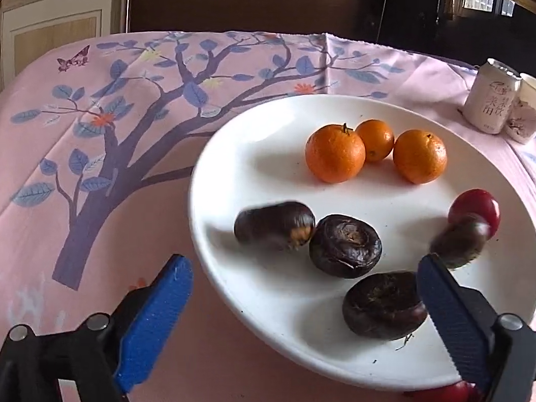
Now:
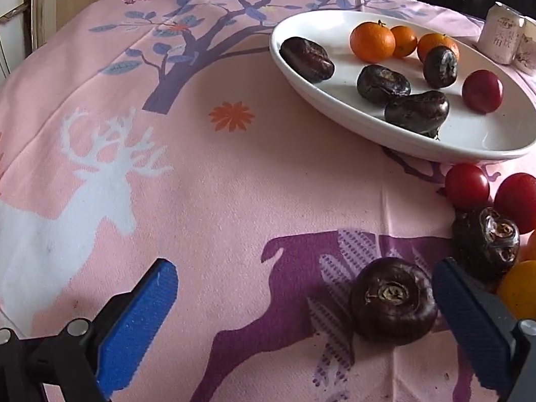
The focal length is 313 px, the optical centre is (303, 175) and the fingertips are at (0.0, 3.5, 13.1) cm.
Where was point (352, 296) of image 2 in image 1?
out of view
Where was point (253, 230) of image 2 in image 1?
out of view
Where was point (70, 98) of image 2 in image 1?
out of view
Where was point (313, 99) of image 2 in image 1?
[240, 320]
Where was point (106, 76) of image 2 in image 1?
[18, 209]
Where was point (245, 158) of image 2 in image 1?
[169, 382]
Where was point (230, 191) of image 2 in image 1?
out of view
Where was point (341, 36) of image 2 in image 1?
[295, 138]
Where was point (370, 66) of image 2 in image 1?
[329, 219]
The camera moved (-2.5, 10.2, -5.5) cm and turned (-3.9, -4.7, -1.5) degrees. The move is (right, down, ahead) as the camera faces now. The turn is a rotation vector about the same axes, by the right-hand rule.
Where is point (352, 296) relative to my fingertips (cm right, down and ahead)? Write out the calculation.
In image 1: out of view, so can't triangulate
Depth by eye ≈ 12.8 cm
Right of the camera ≈ 2.1 cm
Down from the camera ≈ 5.3 cm
Offset = (right, down, depth) - fingertips = (2.1, 5.3, 12.8) - (0.0, 3.5, 13.1) = (2.1, 1.8, -0.3) cm
Between the fingers? maybe
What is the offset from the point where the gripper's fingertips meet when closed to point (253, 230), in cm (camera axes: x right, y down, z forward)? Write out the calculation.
In image 1: out of view, so can't triangulate
Depth by eye ≈ 15.8 cm
Right of the camera = (x - centre x) × depth / focal length = (253 - 303) × 15.8 / 313 = -2.5 cm
Down from the camera = (y - centre y) × depth / focal length = (230 - 175) × 15.8 / 313 = 2.8 cm
Offset = (right, down, depth) - fingertips = (-2.5, 2.8, 15.8) - (0.0, 3.5, 13.1) = (-2.5, -0.7, 2.7) cm
Between the fingers? no
